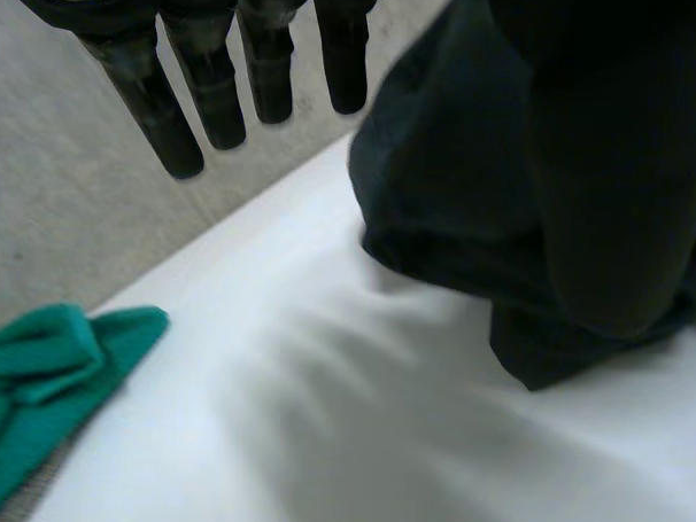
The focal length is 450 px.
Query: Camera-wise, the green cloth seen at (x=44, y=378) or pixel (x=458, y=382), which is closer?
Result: Pretty sure it's pixel (x=458, y=382).
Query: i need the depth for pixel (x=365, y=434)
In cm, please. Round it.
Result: 19 cm from the camera.
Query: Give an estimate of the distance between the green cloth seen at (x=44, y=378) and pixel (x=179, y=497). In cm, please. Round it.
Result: Straight line: 15 cm.
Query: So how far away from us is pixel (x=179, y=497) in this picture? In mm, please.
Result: It's about 205 mm away.
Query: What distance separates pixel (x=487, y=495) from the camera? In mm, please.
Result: Roughly 154 mm from the viewpoint.
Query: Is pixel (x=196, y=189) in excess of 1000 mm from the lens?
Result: no
